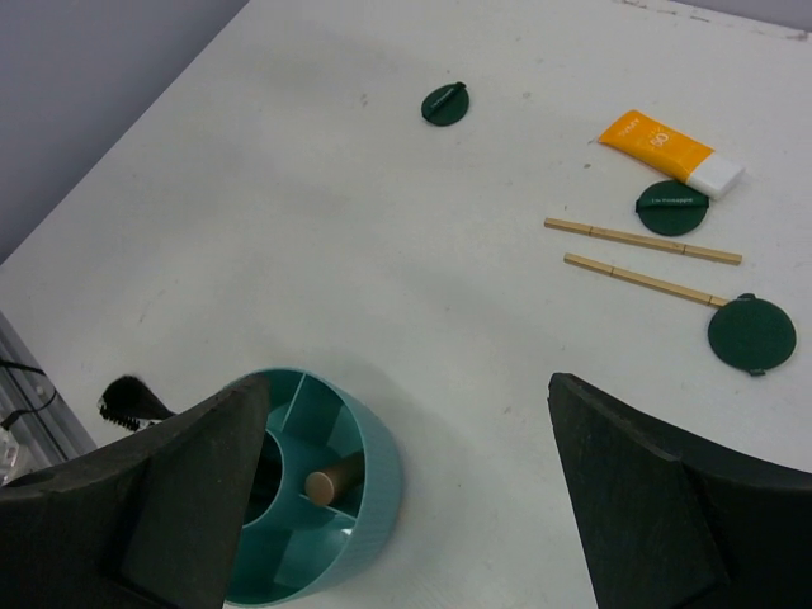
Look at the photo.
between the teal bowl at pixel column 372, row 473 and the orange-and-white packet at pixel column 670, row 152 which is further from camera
The orange-and-white packet is more distant.

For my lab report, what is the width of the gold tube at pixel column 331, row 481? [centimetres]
It measures about 1.9 cm.

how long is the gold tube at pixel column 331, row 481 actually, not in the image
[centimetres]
I'd say 4.1 cm.

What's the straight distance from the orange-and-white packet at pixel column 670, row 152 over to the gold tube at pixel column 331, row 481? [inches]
14.5 in

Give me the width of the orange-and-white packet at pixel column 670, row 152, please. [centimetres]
I'd say 3.6 cm.

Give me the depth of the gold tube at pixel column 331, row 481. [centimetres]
29.7 cm or so.

